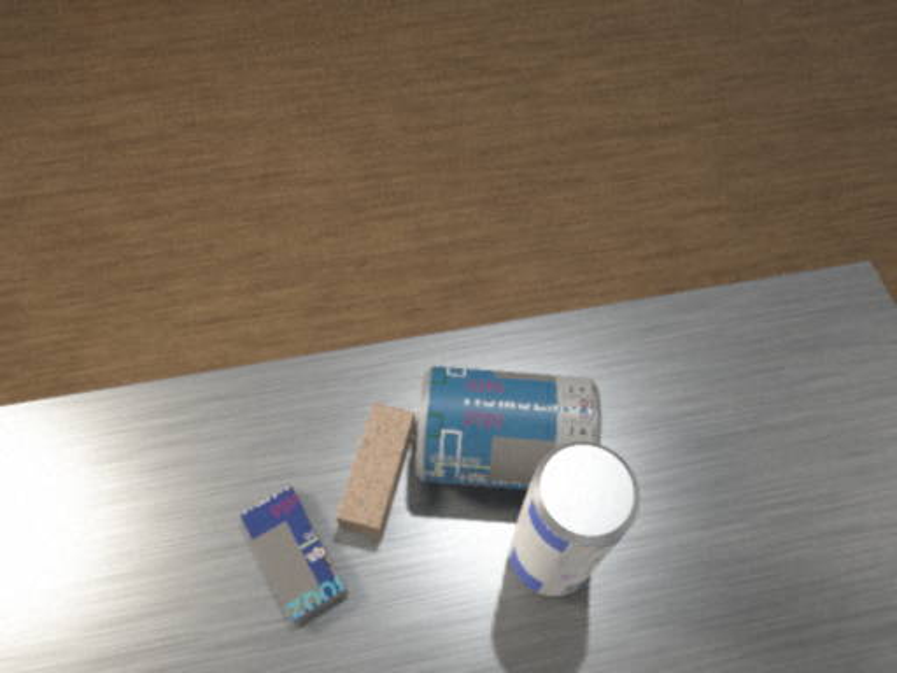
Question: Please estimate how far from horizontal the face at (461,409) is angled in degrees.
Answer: 7

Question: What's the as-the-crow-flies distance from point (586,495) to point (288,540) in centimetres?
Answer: 20.5

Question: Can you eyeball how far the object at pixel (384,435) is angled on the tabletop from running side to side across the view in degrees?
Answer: 76

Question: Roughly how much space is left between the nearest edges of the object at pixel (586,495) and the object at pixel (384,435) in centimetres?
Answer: 8.0

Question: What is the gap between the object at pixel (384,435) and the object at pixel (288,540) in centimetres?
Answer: 1.4

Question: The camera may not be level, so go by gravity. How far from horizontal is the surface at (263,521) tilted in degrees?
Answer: 0

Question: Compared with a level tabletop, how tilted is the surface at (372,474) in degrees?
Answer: 0

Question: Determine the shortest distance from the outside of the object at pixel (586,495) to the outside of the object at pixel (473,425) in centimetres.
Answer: 0.5

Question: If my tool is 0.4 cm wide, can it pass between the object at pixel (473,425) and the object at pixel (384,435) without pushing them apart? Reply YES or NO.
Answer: YES

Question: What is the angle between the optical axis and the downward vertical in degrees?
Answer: 29

